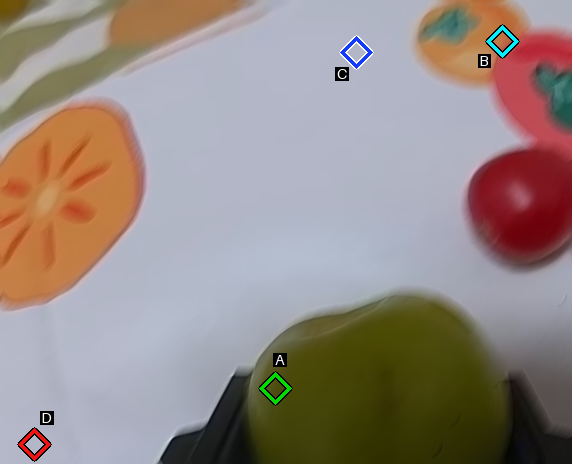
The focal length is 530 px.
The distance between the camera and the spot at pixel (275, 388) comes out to 3 in.
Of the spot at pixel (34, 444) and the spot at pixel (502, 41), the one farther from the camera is the spot at pixel (502, 41).
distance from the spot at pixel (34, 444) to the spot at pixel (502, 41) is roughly 8 in
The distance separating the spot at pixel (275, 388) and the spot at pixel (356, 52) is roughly 5 in.
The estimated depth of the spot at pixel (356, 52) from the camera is 7 in.
